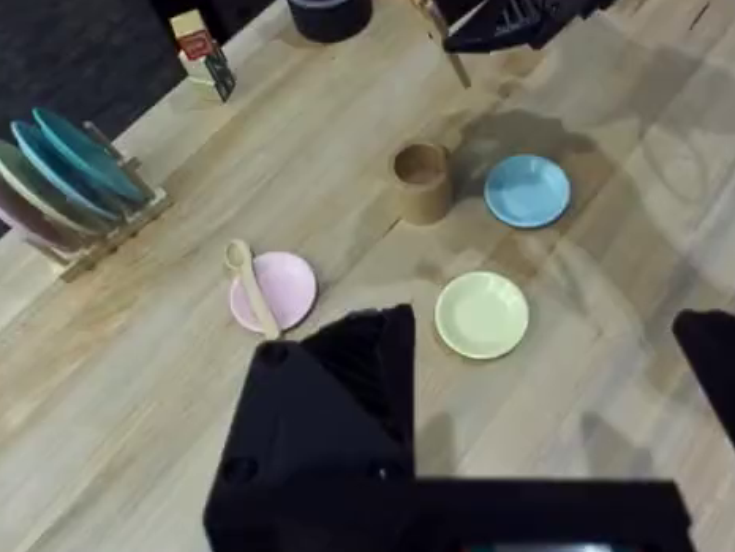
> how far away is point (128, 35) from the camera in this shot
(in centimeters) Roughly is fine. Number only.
199
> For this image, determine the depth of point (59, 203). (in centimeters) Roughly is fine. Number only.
51
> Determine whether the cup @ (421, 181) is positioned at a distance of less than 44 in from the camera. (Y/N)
Y
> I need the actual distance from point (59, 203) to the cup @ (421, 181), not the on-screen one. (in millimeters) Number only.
312
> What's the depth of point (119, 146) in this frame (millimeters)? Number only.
646
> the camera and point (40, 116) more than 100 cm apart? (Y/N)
N
